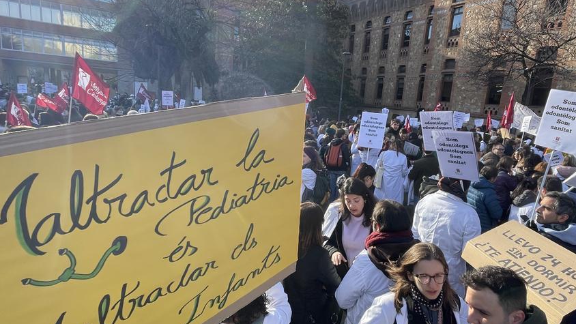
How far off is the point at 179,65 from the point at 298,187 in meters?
25.7

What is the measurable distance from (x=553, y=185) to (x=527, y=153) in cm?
168

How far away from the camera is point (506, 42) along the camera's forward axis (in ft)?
52.9

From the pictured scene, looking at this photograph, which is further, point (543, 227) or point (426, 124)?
point (426, 124)

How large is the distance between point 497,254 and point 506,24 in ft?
72.0

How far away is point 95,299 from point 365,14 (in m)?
35.1

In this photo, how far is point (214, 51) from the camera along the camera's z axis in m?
27.3

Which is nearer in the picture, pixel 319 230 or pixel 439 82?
pixel 319 230

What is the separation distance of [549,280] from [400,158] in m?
3.94

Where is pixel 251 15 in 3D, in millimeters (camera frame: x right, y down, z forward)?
(-2516, -10620, 25325)

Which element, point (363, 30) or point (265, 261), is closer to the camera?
point (265, 261)

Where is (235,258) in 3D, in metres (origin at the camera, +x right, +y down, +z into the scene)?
(-0.19, 0.36, 1.31)

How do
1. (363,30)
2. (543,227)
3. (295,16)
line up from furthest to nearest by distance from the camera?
(363,30), (295,16), (543,227)

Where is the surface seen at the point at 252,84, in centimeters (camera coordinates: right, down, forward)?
(-252, -572, 2596)

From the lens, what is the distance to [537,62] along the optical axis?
588 inches

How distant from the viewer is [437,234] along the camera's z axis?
3046 millimetres

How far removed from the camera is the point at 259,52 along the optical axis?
25.3 meters

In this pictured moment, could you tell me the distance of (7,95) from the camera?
26832 millimetres

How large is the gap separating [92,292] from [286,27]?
1009 inches

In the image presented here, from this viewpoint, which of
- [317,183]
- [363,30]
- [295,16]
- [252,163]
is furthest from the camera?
[363,30]

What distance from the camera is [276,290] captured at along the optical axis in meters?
2.01

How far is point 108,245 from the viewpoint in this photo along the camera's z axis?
0.98 meters

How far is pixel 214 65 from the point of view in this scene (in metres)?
26.2
